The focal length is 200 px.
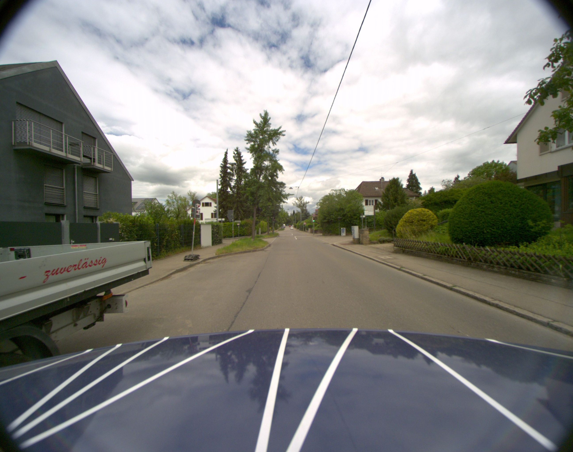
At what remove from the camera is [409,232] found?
10711 mm

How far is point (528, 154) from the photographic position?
1361 cm

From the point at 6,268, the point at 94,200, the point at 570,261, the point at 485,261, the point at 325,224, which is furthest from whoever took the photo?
the point at 325,224

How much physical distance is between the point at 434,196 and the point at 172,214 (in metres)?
41.3

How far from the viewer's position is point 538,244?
237 inches

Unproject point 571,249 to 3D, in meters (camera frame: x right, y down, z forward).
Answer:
(8.15, 0.60, 5.78)

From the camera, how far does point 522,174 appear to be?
46.0 ft

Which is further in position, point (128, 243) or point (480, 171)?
point (480, 171)

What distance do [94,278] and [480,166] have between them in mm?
57219

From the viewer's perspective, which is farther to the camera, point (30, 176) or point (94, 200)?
point (94, 200)

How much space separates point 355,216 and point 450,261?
70.9ft

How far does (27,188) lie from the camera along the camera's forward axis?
1048 cm

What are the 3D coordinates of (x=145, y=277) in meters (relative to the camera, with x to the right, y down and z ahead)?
(-2.04, 0.72, 2.89)

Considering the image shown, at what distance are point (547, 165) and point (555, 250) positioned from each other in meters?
12.1

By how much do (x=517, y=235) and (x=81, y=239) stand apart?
43.1 ft

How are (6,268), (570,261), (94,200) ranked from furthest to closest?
(94,200) → (570,261) → (6,268)

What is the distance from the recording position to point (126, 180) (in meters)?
16.9

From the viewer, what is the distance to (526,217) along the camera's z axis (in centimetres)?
614

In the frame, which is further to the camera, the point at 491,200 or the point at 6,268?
the point at 491,200

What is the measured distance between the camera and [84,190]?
1352cm

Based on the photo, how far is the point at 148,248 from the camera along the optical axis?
8.90 metres

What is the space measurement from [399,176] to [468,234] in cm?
2662

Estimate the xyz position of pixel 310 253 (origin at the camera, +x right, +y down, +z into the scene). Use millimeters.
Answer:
(1407, 1516, 12275)
